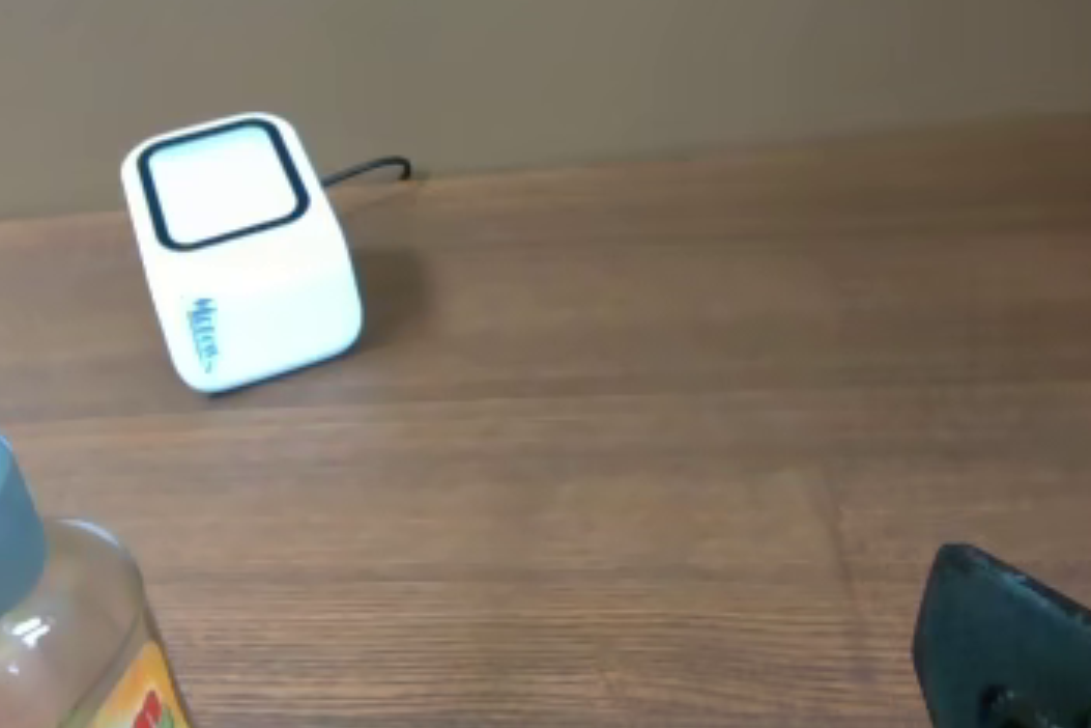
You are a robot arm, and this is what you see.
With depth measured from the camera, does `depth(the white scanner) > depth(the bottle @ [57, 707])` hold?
Yes.
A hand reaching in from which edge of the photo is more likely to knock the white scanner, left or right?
Left.
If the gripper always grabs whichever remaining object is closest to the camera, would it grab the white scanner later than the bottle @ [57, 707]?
Yes.
